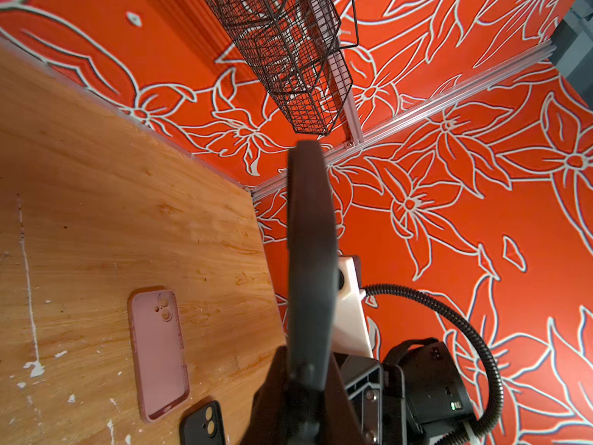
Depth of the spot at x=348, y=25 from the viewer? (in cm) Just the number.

44.6

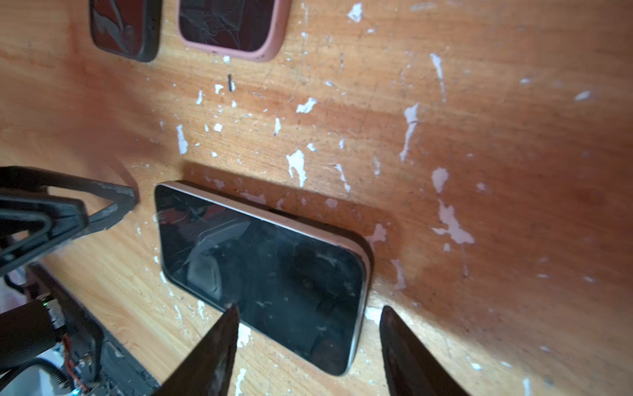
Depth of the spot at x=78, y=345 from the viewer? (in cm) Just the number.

28.3

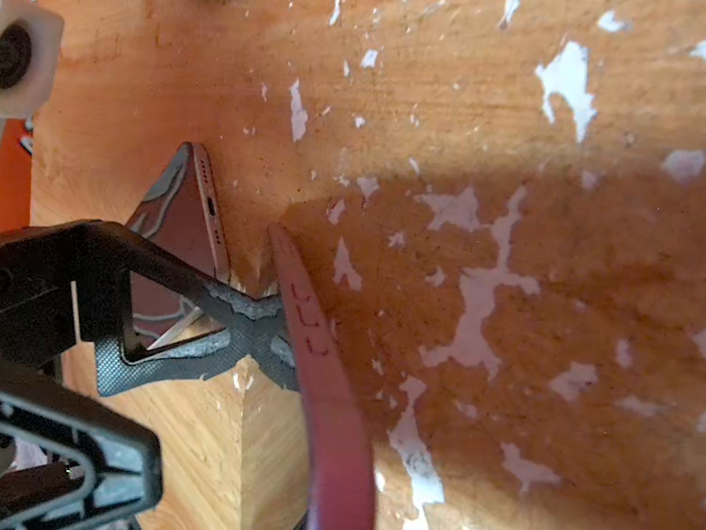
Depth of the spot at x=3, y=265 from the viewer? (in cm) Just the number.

16.6

